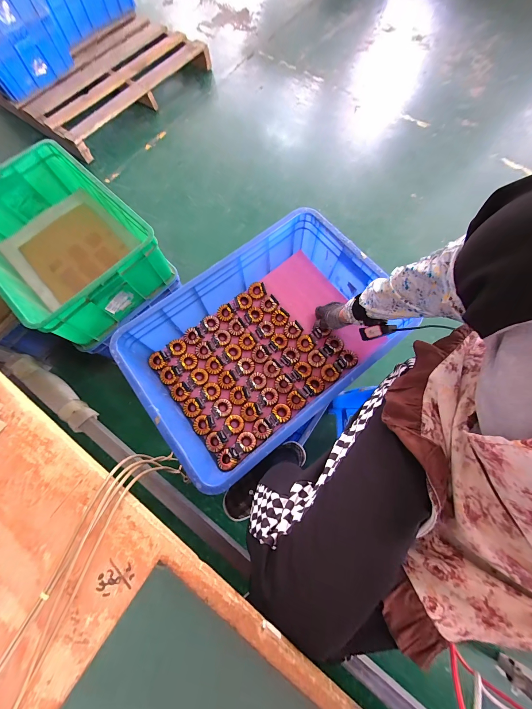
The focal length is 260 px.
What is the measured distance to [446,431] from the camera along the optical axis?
12.73 inches

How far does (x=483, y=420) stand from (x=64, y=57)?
7.297 ft

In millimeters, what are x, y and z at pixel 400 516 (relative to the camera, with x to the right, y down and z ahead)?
(149, 180, 290)

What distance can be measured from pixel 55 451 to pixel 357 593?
13.30 inches

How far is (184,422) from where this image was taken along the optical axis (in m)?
0.643

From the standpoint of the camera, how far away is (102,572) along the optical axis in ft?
0.776

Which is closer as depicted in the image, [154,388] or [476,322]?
[476,322]

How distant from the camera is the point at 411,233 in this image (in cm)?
113.9

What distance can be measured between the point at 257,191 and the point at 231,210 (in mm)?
165

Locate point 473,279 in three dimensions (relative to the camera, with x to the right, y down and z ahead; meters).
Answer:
(0.185, -0.067, 0.233)

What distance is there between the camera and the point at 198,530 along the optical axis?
710mm

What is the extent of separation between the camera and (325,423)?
2.999ft

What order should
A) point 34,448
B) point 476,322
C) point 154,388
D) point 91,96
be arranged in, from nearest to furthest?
1. point 476,322
2. point 34,448
3. point 154,388
4. point 91,96

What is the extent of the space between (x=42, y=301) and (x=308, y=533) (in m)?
1.041

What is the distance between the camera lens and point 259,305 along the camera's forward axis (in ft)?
2.522

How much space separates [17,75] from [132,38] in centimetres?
58.8

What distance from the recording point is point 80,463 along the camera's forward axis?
266mm

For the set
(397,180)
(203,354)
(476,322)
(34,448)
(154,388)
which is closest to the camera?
(476,322)

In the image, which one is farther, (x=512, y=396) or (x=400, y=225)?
(x=400, y=225)

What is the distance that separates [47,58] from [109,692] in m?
2.203

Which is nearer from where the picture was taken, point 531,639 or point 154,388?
point 531,639

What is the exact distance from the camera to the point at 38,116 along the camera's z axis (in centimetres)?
123.0

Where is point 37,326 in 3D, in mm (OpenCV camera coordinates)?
(-578, -71, 662)
